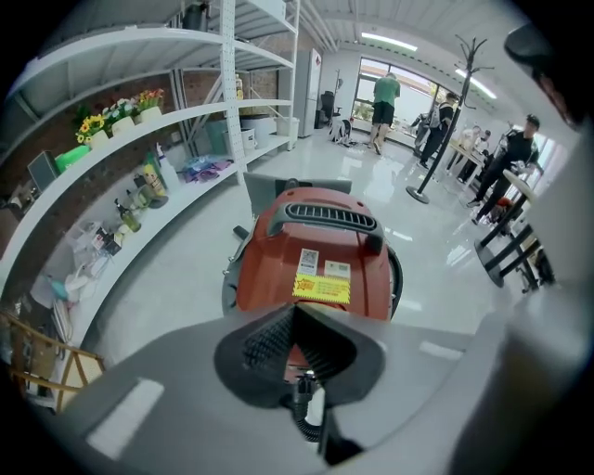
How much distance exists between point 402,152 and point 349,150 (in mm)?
2008

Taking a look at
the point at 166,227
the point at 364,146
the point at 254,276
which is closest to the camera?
the point at 254,276

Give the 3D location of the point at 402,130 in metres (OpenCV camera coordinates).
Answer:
(3.475, -3.654, 3.267)

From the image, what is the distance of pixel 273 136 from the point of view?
4.716ft

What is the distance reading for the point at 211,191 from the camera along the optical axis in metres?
0.956

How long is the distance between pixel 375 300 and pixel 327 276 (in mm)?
59

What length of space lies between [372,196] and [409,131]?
16.310 ft

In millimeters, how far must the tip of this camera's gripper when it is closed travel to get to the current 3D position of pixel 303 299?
24

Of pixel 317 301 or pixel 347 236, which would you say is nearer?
pixel 317 301

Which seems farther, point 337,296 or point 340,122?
point 340,122

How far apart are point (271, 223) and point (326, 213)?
0.061 m

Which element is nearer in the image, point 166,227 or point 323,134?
point 166,227

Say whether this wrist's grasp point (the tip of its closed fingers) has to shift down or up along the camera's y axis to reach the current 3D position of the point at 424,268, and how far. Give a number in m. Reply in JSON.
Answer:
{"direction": "down", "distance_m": 0.111}

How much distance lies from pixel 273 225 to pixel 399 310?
0.688 meters

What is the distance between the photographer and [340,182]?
30.7cm

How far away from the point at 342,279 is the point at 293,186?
20.2 cm

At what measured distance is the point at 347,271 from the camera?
0.485 feet

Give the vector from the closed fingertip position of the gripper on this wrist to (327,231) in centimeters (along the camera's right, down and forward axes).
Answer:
(2.9, -6.5, 6.2)

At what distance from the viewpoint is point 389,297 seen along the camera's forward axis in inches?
5.37

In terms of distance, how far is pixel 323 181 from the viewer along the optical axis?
30.6 centimetres

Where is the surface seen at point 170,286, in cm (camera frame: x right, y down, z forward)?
(-59.0, 21.3, 50.4)

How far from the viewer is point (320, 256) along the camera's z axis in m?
0.155

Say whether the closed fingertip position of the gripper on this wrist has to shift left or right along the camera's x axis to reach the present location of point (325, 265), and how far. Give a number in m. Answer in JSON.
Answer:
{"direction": "right", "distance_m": 0.023}

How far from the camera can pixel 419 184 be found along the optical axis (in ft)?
4.628

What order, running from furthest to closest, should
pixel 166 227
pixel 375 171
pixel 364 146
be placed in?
pixel 364 146 > pixel 375 171 > pixel 166 227

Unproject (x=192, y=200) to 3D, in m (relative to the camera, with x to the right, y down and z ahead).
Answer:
(-0.586, -0.223, 0.666)

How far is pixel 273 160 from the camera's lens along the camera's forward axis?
137.3cm
